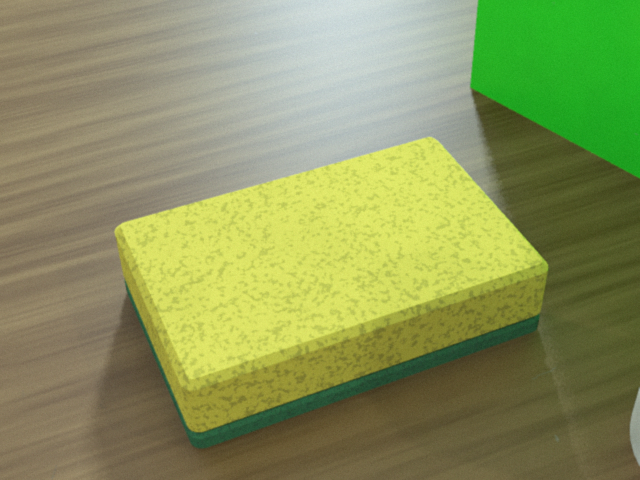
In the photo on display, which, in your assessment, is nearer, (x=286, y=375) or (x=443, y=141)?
(x=286, y=375)

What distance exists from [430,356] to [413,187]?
2.11 inches

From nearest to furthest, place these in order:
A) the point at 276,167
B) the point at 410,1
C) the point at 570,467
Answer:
the point at 570,467, the point at 276,167, the point at 410,1

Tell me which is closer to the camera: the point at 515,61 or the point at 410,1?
the point at 515,61

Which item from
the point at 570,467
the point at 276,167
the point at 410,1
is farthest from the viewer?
the point at 410,1

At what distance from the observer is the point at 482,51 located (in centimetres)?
38.4

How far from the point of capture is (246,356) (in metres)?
0.260

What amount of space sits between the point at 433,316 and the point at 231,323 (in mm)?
54

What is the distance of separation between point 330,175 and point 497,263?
61mm

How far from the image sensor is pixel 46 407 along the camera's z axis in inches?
11.15

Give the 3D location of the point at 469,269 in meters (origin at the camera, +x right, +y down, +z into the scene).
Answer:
(0.041, 0.008, 0.283)

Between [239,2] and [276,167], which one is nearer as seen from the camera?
[276,167]

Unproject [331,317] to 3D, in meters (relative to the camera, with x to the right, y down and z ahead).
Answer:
(0.003, 0.020, 0.270)

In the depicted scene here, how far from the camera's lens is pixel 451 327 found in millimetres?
282

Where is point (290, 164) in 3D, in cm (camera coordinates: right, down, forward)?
(-1.0, -2.7, 36.4)

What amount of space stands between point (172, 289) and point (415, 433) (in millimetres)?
76

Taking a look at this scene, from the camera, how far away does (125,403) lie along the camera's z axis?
0.931 ft

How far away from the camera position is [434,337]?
282 millimetres

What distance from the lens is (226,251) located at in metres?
0.290

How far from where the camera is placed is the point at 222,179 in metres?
0.358

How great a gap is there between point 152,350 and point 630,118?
0.578ft

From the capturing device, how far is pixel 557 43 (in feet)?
1.162
